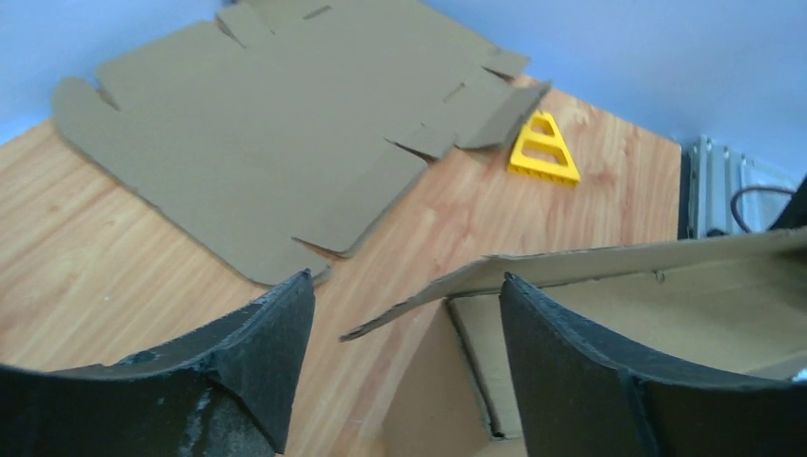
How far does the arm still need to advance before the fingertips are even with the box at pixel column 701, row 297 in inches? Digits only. 1.1
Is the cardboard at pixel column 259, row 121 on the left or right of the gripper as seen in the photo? left
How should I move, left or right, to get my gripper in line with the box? right
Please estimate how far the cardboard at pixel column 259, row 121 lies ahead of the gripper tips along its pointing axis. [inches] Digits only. 12.8
